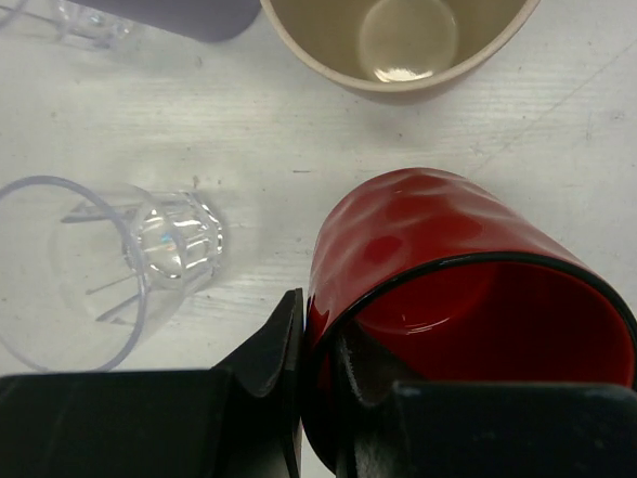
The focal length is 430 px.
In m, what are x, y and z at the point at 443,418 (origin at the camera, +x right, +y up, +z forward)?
(0.009, -0.014, 0.032)

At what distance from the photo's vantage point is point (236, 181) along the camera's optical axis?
0.237 m

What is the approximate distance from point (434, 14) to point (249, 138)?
110 millimetres

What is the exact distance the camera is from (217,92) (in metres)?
0.231

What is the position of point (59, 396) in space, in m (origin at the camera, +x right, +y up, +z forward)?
(-0.021, -0.012, 0.034)

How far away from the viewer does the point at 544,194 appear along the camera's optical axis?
20.3 cm

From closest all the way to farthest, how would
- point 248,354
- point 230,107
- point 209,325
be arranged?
point 248,354
point 230,107
point 209,325

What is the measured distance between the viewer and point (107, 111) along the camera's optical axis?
24.8 centimetres

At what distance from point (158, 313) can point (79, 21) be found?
0.177 metres

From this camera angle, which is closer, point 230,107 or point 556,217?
point 556,217

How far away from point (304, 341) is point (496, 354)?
9.0 cm

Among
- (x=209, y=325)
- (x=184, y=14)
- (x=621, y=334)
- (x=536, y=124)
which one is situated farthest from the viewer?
(x=209, y=325)

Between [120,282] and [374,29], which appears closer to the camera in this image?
[374,29]

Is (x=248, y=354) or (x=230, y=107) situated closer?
(x=248, y=354)

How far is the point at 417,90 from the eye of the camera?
11.5cm

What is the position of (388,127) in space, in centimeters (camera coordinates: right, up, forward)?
(3.5, 5.6, 21.4)

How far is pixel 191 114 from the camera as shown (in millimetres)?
237

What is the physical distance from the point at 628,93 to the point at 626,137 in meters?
0.019

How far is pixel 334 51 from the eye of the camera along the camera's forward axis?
0.581 feet

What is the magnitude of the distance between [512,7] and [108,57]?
0.218 m

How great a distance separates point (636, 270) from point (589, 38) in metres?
0.110

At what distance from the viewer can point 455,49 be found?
0.653ft

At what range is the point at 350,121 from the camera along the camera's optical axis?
0.715ft
